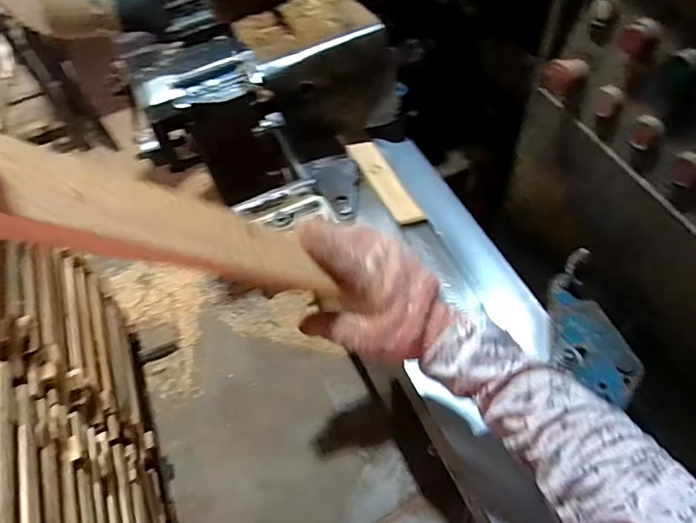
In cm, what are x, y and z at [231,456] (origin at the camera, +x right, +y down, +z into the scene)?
(-33.5, 56.2, 143.3)

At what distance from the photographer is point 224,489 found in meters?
1.309

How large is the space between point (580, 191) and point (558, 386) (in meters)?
0.327

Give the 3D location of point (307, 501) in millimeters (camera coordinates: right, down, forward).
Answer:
(-106, 625, 1293)

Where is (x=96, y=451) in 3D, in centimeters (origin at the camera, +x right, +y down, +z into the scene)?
(-47.0, 35.4, 92.6)

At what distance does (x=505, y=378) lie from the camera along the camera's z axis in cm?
40.8

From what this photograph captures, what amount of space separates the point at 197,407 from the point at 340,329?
1258 mm

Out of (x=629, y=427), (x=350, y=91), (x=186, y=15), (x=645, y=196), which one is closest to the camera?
(x=629, y=427)

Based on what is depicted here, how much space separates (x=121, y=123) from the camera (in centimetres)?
192.2

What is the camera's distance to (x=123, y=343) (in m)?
1.324

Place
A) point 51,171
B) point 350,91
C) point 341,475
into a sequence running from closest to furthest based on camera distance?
1. point 51,171
2. point 350,91
3. point 341,475

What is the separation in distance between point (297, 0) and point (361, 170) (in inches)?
12.11

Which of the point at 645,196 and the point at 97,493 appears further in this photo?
the point at 97,493

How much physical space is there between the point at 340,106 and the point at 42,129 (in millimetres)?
1842

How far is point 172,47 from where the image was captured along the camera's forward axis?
1.112 meters

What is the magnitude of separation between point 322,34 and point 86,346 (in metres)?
0.825

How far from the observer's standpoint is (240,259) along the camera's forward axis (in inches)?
12.71

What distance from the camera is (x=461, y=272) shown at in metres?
0.735

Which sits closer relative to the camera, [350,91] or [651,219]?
[651,219]

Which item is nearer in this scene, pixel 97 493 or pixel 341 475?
pixel 97 493

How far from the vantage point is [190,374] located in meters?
1.565

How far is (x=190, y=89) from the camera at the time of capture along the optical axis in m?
1.022

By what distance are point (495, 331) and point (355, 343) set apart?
4.74 inches
